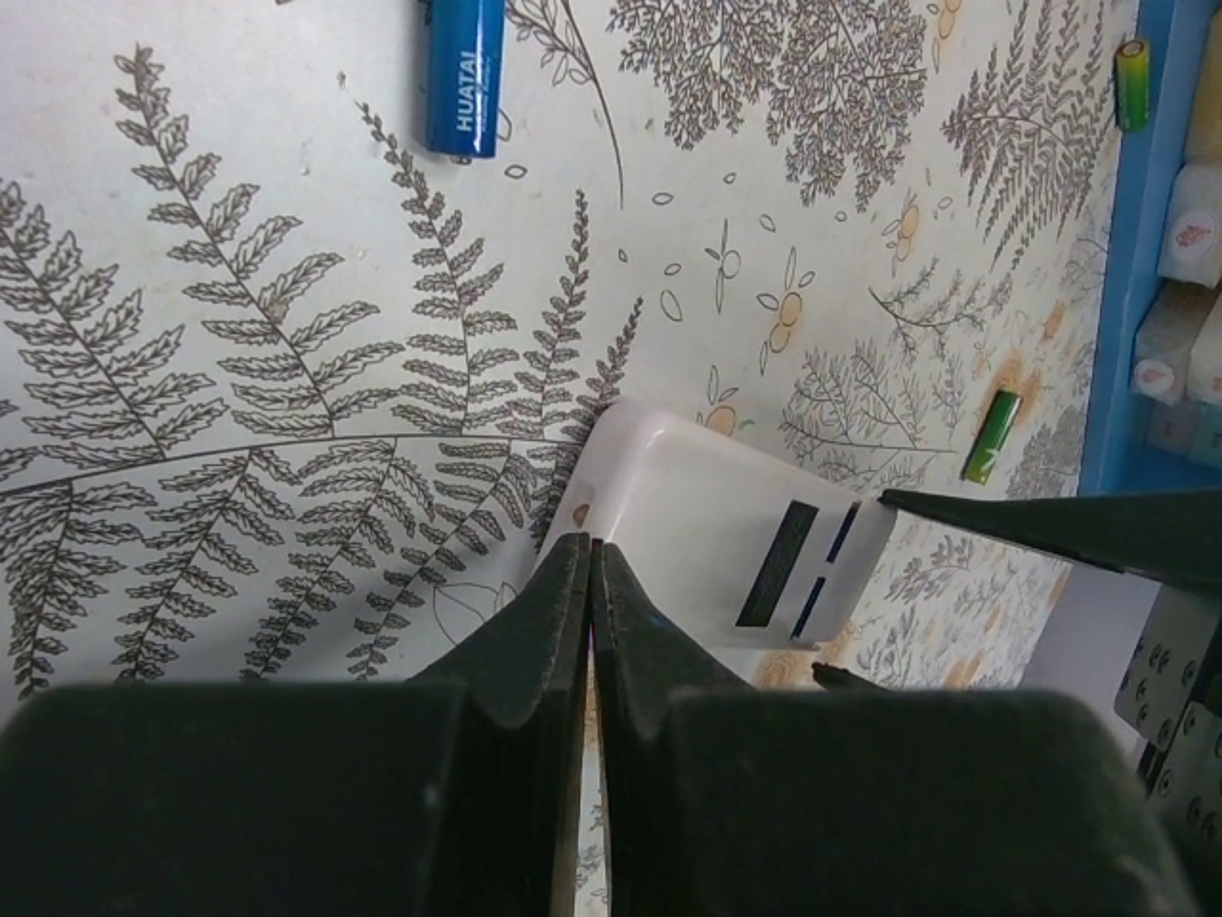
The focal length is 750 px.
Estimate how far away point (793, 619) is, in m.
0.22
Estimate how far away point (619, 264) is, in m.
0.15
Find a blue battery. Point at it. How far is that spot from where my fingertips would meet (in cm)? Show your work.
Where the fingertips would meet: at (589, 556), depth ≈ 14.9 cm
Blue battery: at (464, 77), depth ≈ 10.4 cm
Forward = object depth - fingertip depth = 10.4 - 14.9 = -4.5 cm
Right of the fingertips ≈ -1.7 cm
Down from the fingertips ≈ -7.2 cm
Distance = sqrt(forward^2 + right^2 + down^2) = sqrt((-4.5)^2 + (-1.7)^2 + (-7.2)^2) = 8.7 cm
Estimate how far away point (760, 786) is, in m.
0.03
